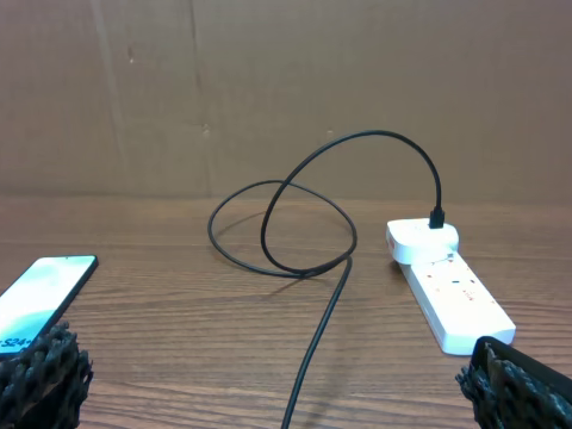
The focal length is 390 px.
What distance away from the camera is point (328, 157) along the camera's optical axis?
60.8 cm

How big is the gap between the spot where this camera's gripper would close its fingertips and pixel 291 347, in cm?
26.1

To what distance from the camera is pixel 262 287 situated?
1.380 feet

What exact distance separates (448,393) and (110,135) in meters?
0.588

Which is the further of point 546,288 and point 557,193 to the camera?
point 557,193

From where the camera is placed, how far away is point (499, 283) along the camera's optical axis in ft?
1.381

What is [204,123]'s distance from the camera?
0.601 meters

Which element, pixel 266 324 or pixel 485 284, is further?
pixel 485 284

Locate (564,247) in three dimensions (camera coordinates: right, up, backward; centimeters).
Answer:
(34.8, -4.1, -48.2)

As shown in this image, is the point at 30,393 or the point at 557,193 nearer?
the point at 30,393

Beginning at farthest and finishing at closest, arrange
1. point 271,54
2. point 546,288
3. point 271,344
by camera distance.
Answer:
point 271,54
point 546,288
point 271,344

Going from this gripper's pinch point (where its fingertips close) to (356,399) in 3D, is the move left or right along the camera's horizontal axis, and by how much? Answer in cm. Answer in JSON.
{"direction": "right", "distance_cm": 5.4}

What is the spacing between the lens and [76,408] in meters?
0.090

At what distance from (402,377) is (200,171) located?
0.449 m

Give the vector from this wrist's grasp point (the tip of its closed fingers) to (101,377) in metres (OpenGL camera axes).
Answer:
(-0.151, -0.099, -0.221)

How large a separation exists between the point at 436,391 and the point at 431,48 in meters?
0.437

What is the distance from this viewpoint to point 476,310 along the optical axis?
0.344 meters

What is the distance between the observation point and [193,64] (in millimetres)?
563

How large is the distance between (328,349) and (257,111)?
1.235 feet

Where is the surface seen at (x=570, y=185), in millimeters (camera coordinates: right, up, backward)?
(437, 45, -593)

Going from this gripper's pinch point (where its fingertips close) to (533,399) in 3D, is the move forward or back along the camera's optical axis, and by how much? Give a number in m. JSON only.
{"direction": "back", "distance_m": 0.022}

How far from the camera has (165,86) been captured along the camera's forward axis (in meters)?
0.581

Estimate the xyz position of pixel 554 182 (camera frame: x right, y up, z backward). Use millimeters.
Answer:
(414, 49, -594)

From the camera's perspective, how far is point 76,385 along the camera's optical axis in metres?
0.089

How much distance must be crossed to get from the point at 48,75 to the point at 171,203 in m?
0.269

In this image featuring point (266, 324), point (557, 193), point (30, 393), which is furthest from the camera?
point (557, 193)

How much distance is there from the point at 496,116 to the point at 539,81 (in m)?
0.067
